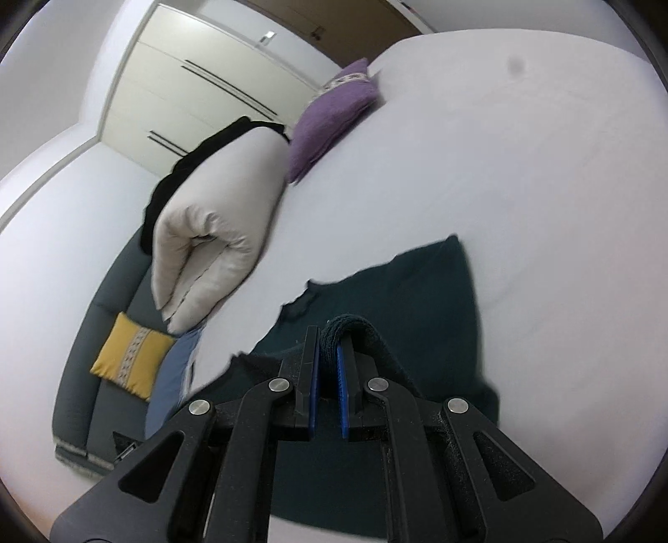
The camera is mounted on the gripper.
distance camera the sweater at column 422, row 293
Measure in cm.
approx. 26.6 centimeters
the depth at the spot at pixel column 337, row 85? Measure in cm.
approx. 74.5 centimeters
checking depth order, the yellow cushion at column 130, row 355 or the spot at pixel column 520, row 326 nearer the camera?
the spot at pixel column 520, row 326
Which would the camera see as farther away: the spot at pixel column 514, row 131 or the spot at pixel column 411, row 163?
the spot at pixel column 411, row 163
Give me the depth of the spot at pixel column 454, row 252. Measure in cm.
approx. 25.4 centimeters
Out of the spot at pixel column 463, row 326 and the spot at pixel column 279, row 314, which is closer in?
the spot at pixel column 463, row 326
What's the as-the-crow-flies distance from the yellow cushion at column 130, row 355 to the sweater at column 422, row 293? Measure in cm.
approx. 148.3 centimeters
